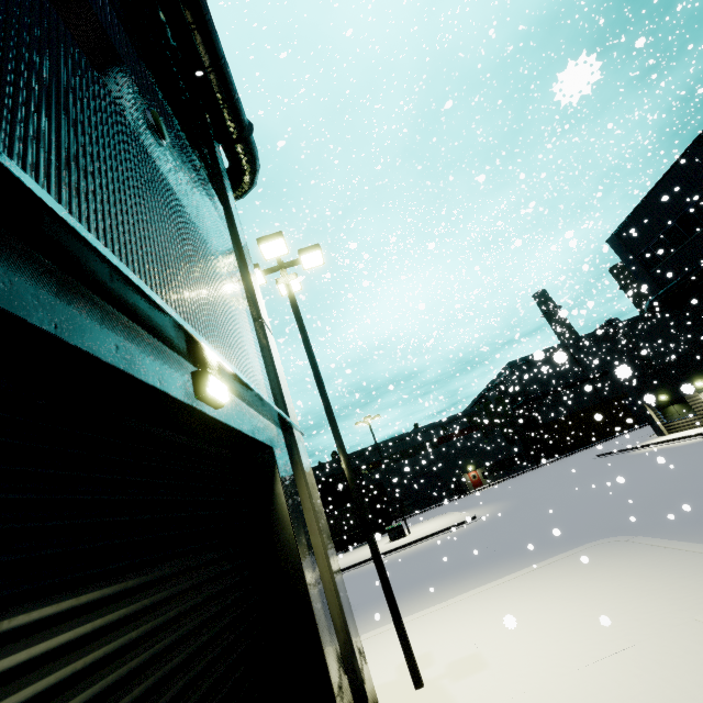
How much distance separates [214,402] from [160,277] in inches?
53.1

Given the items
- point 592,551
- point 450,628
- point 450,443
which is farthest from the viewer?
point 450,443

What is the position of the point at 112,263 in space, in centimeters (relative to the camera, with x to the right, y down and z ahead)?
(-144, -53, 212)

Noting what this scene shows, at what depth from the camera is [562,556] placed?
9.98 metres

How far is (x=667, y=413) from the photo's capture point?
28281 millimetres

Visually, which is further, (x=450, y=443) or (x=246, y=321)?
(x=450, y=443)

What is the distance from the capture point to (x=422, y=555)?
63.9ft

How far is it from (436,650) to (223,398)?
7.55 meters

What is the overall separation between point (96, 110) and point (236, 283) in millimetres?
4125

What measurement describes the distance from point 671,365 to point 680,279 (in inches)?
291

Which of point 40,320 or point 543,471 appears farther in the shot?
point 543,471

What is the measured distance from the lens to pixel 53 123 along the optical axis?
2.51 meters

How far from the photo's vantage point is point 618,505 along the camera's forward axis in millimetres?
14258

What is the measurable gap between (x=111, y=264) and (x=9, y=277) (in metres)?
0.52

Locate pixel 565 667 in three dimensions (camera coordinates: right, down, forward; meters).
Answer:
(3.23, 4.77, 5.31)

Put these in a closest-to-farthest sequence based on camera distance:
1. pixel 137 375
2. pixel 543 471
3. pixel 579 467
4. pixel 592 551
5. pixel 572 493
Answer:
1. pixel 137 375
2. pixel 592 551
3. pixel 572 493
4. pixel 579 467
5. pixel 543 471

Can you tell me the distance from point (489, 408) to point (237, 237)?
53.8 meters

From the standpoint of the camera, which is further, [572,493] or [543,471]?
[543,471]

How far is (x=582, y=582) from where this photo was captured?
312 inches

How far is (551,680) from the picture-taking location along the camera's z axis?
513cm

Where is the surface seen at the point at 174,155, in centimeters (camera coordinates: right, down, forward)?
(-293, -323, 580)

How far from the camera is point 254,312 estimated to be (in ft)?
25.5

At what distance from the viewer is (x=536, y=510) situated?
1986cm
